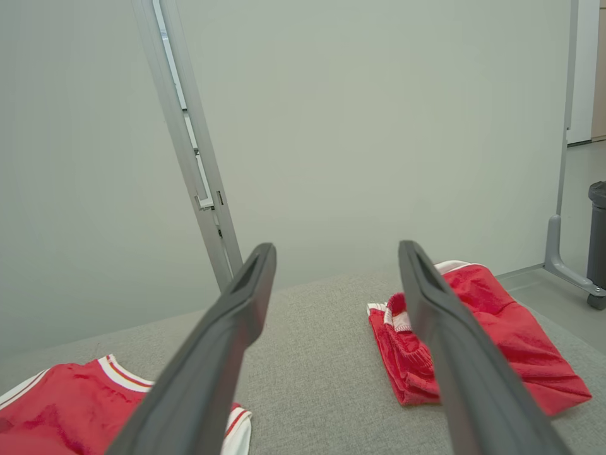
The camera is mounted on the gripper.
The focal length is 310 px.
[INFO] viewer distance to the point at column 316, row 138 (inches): 29.3
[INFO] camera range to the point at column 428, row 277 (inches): 3.5
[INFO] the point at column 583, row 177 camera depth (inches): 79.5
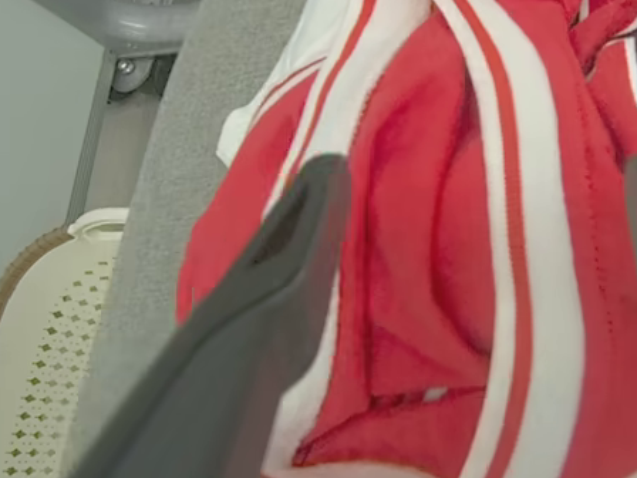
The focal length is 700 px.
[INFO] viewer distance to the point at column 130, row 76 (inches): 28.5
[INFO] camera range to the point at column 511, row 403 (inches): 4.9
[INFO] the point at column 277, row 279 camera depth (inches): 3.3
